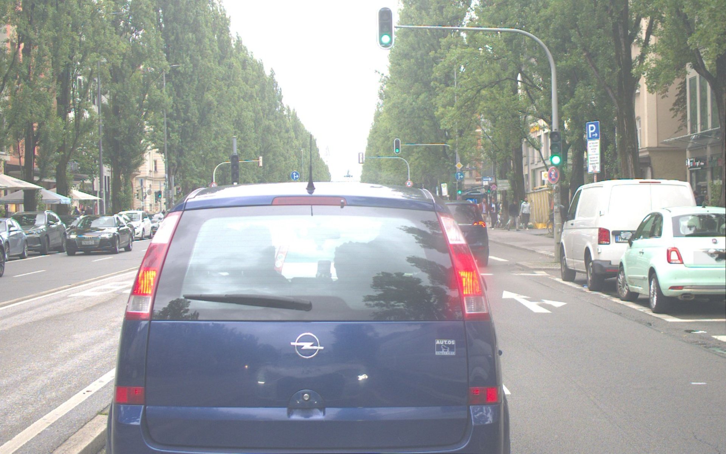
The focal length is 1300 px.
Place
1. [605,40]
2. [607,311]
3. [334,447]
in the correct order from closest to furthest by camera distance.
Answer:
[334,447], [607,311], [605,40]

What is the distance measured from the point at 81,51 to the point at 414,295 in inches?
2582

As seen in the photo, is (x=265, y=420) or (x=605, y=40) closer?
(x=265, y=420)

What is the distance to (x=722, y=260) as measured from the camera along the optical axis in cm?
1764

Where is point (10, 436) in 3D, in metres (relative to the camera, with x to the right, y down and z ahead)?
(-2.14, 1.30, 7.92)

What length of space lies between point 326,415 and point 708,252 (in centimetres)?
1379

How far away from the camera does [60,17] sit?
6799cm

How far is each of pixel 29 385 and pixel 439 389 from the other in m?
6.17

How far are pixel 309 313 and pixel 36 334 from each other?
32.9ft

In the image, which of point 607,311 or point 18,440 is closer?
point 18,440

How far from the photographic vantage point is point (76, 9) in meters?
67.7

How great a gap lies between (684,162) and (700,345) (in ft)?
194

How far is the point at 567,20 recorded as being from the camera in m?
45.4

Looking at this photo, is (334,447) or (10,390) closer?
(334,447)

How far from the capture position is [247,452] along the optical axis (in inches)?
192

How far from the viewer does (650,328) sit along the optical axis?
16.2 meters

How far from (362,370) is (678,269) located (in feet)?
44.4

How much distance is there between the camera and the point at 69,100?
7476cm

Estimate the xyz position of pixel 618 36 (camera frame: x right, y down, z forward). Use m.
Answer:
(8.89, -6.37, 44.68)

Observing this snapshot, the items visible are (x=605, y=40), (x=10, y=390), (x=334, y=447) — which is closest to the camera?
(x=334, y=447)

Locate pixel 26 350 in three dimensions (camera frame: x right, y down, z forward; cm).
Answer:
(-322, 123, 1250)

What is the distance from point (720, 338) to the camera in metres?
14.8

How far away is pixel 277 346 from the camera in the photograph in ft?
16.2
